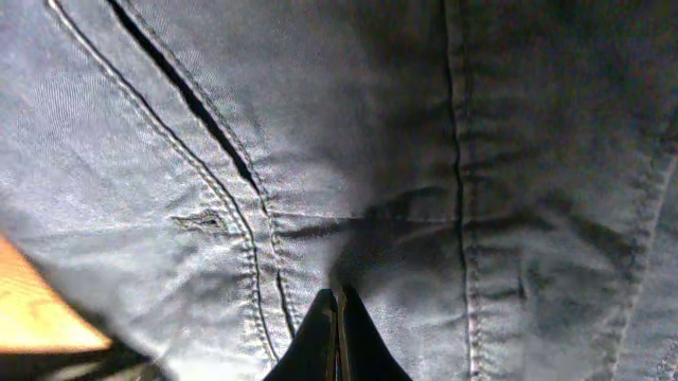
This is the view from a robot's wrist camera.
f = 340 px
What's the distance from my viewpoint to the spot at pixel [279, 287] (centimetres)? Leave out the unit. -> 11.1
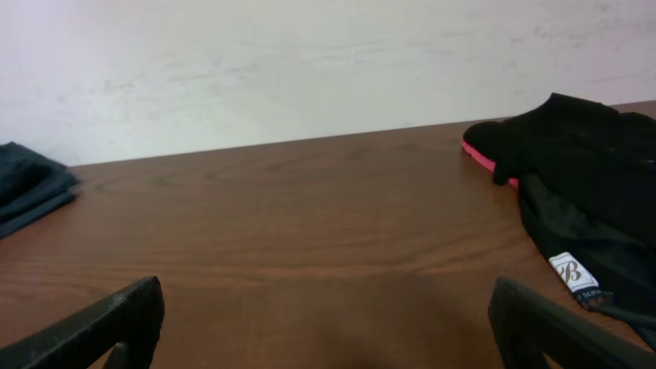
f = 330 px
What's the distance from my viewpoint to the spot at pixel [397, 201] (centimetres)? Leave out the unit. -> 41.3
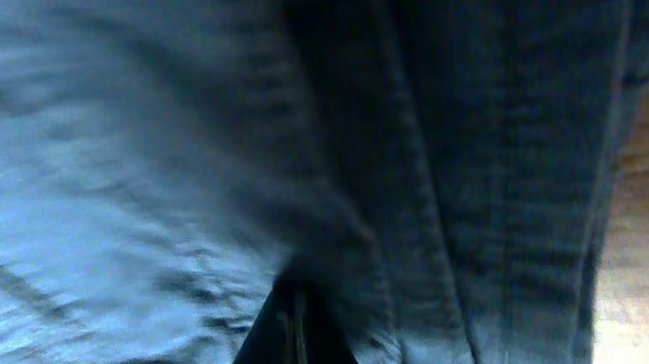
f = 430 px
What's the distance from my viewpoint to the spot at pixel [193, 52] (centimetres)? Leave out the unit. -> 7.3
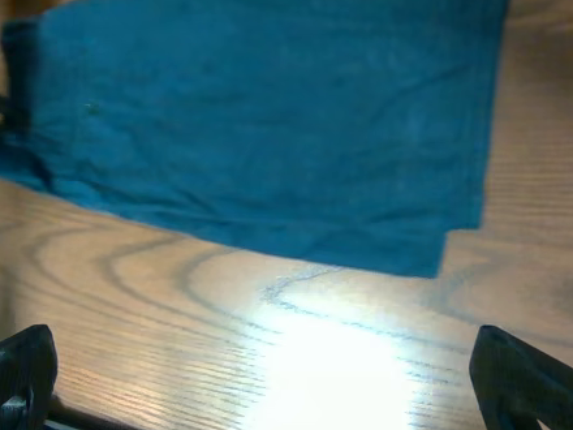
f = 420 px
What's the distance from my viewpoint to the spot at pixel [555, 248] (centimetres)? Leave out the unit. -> 32.1
